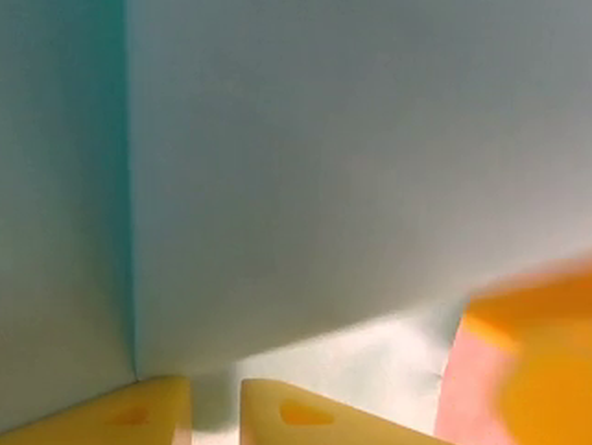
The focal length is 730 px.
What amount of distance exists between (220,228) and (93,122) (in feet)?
0.080

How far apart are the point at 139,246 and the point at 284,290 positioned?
0.023 meters

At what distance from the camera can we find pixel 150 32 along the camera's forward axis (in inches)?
2.93

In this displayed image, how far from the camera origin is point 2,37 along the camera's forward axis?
0.060 meters

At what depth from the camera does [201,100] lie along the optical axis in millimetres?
82

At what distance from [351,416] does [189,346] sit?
0.078 feet

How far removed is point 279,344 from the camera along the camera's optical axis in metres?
0.103

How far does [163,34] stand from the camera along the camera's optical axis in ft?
0.247

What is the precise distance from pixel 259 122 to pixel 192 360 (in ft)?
0.106

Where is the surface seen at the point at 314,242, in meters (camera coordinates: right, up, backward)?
(0.002, -0.003, -0.097)

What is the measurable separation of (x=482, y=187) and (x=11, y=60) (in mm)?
63

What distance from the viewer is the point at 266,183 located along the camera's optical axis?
3.59 inches

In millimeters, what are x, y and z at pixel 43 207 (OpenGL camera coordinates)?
(-25, 1, -70)

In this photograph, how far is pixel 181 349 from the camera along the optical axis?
3.70 inches

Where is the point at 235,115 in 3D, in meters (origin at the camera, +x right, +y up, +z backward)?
(-0.007, 0.013, -0.085)

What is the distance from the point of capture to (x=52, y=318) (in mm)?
75

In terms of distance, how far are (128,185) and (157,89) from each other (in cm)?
1.1

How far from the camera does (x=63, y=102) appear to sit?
0.068m
